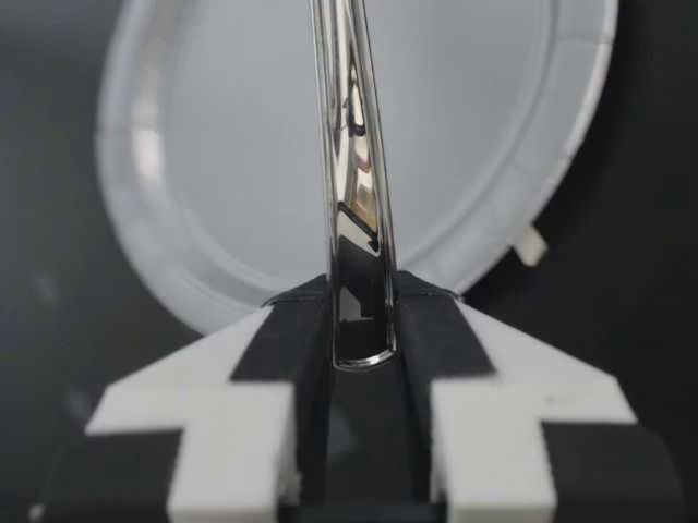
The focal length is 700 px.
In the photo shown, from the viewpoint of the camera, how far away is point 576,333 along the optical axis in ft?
0.763

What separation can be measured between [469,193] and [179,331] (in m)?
0.161

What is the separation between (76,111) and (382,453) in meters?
0.282

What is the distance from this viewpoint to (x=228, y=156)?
0.333 meters

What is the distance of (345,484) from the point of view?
0.271 metres

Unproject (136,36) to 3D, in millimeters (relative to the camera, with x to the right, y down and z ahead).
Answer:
(-124, -118, 368)

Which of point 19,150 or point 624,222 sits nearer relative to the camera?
point 624,222

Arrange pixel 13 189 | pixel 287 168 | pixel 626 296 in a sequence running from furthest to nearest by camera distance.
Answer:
pixel 13 189
pixel 287 168
pixel 626 296

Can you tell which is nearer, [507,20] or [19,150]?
[507,20]

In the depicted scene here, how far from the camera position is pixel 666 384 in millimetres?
215

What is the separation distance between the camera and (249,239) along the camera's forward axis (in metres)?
0.318

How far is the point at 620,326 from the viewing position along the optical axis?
0.738ft

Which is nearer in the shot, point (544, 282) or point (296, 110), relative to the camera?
point (544, 282)

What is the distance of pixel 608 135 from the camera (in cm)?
23.8

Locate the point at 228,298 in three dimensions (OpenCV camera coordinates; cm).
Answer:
(-6.3, 1.8, 30.8)

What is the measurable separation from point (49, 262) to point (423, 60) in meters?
0.252

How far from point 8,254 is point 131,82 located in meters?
0.144

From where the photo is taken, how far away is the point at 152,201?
13.72 inches

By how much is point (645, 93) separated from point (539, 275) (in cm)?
7.1

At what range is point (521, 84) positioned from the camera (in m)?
0.253

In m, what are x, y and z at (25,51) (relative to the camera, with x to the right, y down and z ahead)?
(-0.226, -0.135, 0.455)

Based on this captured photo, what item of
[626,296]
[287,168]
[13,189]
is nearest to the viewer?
[626,296]

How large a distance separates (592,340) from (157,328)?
211 millimetres
